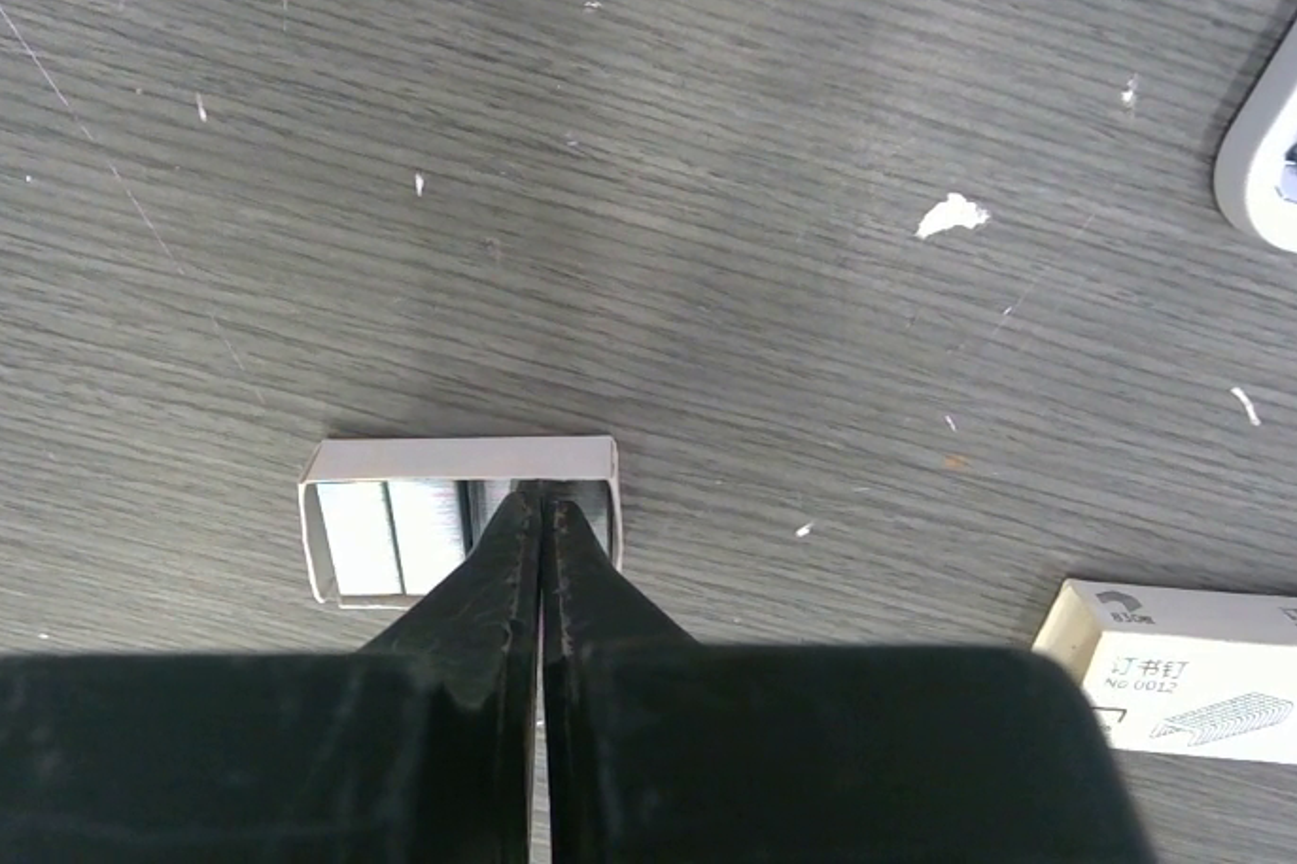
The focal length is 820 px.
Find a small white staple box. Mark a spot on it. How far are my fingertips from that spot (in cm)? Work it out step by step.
Where the fingertips would meet: pixel (540, 519), depth ≈ 14.9 cm
Small white staple box: pixel (1216, 673), depth ≈ 14.8 cm
Forward = object depth - fingertip depth = 14.8 - 14.9 = -0.1 cm
Right of the fingertips ≈ 12.3 cm
Down from the fingertips ≈ 2.8 cm
Straight-line distance = sqrt(forward^2 + right^2 + down^2) = sqrt((-0.1)^2 + 12.3^2 + 2.8^2) = 12.6 cm
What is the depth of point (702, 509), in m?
0.156
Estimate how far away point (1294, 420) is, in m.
0.139
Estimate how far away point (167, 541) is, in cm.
16.8
